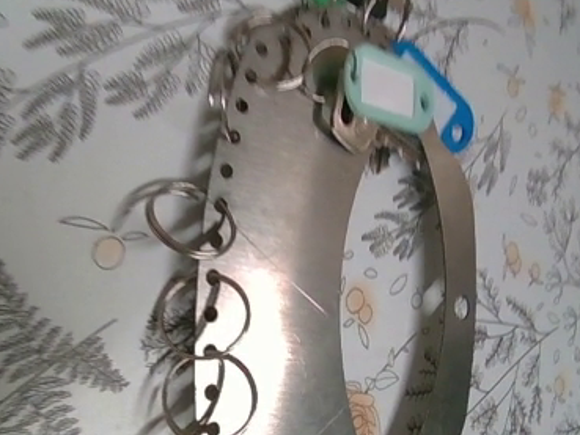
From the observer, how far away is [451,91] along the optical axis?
0.757 ft

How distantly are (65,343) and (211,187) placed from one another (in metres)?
0.056

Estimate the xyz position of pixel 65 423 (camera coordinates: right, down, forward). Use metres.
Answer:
(-0.051, 0.047, 0.131)

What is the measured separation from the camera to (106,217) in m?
0.145

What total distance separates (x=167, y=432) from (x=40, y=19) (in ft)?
0.342

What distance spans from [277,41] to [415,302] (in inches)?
4.01

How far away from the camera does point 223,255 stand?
16.2cm

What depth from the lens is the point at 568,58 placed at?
1.062 feet

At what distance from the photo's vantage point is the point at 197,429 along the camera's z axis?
14.6 cm

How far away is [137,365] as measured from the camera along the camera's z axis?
14.5 cm

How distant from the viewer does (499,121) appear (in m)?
0.273

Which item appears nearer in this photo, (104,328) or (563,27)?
(104,328)

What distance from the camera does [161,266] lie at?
0.154 metres

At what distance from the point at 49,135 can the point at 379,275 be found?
0.388 feet

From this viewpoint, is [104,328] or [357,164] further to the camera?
[357,164]

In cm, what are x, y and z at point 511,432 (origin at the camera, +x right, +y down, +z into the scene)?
(9.1, 8.9, 25.5)
